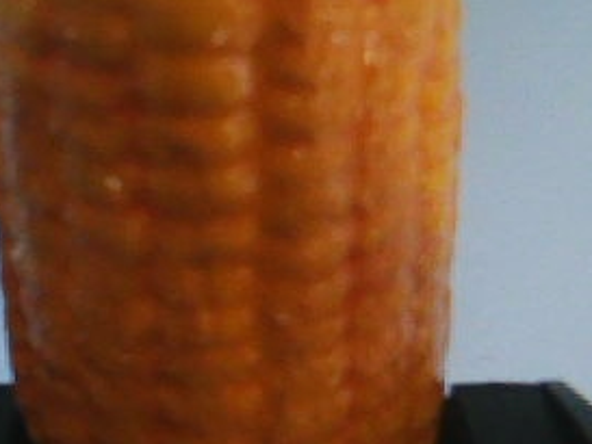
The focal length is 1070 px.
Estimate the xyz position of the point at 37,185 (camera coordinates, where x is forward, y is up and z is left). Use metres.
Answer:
(0.089, 0.003, 0.022)

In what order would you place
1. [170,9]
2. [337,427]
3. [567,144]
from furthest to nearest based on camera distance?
[567,144] > [337,427] > [170,9]

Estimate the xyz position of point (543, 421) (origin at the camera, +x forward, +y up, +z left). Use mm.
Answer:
(109, -20, -24)

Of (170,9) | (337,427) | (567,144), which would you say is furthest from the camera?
(567,144)

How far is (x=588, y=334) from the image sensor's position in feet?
0.787

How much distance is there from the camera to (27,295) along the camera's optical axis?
9.7 cm

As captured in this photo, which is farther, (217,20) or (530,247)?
(530,247)

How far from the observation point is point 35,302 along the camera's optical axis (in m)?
0.096

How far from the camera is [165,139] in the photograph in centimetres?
8.3

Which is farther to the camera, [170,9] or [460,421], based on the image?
[460,421]

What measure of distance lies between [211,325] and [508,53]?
158 millimetres

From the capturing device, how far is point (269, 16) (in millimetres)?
80

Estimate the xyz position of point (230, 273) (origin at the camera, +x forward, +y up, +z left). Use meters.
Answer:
(0.088, -0.004, 0.005)

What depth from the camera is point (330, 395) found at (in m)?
0.096

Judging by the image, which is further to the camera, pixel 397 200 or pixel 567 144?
pixel 567 144

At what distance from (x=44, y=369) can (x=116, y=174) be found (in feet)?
0.080

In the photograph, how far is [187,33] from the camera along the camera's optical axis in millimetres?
79

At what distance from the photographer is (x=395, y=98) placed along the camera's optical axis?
91 millimetres

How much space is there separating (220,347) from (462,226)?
152 millimetres

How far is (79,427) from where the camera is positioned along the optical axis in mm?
100

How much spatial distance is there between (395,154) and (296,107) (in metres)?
0.014
